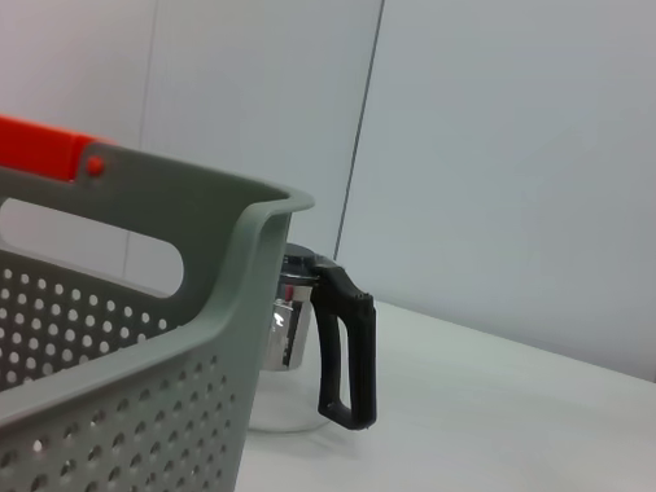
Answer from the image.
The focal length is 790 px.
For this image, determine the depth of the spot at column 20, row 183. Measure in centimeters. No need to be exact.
38 cm
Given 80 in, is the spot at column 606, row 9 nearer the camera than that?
yes
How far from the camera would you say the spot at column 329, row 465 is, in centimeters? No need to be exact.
51 cm
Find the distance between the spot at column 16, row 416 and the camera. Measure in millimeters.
166 mm
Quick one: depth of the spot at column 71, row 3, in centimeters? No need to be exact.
63 cm
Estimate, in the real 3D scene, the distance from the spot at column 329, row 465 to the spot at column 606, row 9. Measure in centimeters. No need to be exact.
57 cm
